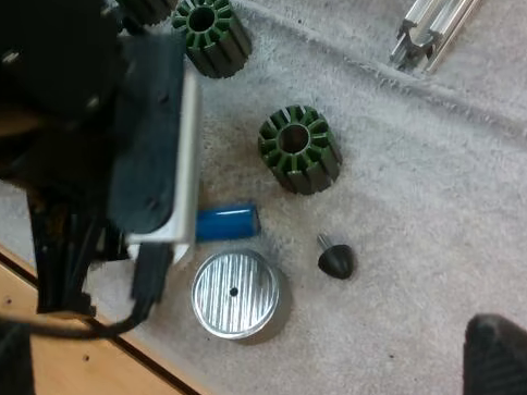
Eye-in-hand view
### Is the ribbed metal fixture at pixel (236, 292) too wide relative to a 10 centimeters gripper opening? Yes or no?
no

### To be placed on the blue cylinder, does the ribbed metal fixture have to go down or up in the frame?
up

